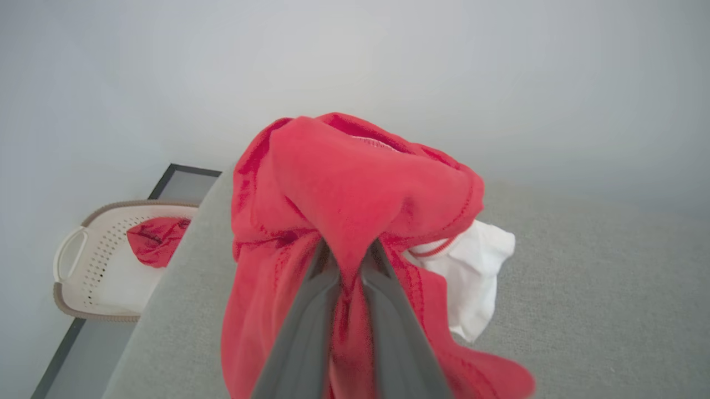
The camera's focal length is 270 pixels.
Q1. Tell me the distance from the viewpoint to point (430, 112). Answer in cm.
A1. 45.1 cm, roughly.

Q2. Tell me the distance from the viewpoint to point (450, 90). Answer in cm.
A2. 41.0 cm, roughly.

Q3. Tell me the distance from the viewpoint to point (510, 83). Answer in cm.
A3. 38.2 cm, roughly.

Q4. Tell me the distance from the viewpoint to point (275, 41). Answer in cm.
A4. 40.6 cm, roughly.

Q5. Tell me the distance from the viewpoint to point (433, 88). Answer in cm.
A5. 41.4 cm, roughly.

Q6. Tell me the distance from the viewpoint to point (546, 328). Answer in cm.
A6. 25.3 cm, roughly.

